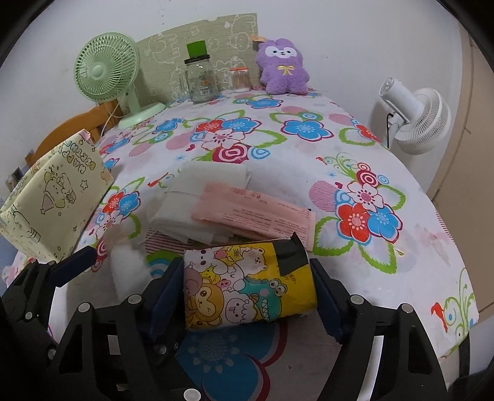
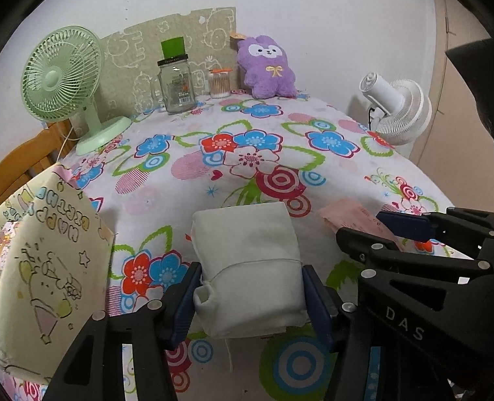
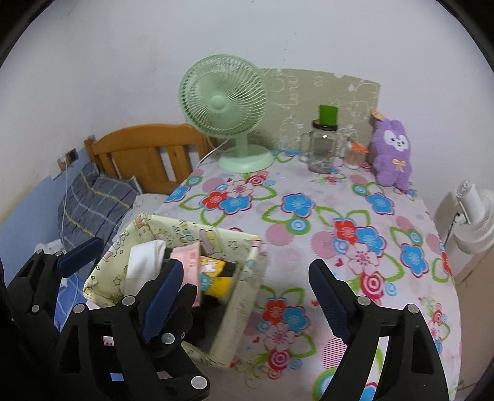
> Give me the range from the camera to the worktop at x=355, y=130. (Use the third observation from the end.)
25.8 centimeters
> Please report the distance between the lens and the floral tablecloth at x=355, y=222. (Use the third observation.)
34.8 centimeters
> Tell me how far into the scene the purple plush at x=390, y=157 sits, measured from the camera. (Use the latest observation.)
40.1 centimeters
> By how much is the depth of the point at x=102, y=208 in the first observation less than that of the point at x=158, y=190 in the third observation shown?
71.5 centimeters
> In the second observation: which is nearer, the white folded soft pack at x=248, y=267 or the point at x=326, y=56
The white folded soft pack at x=248, y=267
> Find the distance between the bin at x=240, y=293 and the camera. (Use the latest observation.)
16.9 centimeters
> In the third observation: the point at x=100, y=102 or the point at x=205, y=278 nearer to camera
The point at x=205, y=278
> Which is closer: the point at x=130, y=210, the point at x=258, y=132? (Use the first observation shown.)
The point at x=130, y=210
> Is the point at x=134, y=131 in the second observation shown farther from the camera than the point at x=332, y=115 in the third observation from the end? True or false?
True
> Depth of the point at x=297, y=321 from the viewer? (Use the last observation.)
22.1 centimeters
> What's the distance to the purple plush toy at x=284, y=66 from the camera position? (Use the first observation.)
39.1 centimeters
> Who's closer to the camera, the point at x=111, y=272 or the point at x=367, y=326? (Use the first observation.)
The point at x=367, y=326
